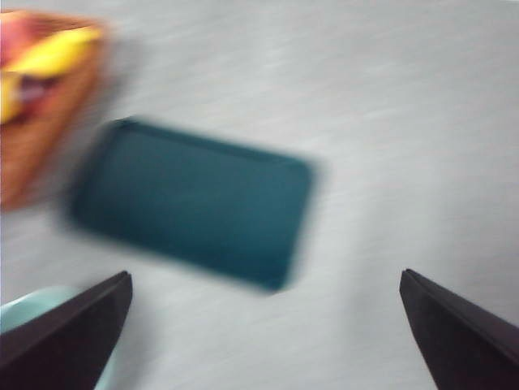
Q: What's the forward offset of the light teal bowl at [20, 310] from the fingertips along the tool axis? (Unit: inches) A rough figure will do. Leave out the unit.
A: 7
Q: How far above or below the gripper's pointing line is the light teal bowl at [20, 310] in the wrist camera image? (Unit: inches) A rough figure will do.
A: 6 down
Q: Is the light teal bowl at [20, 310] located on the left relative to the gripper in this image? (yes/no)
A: Yes.
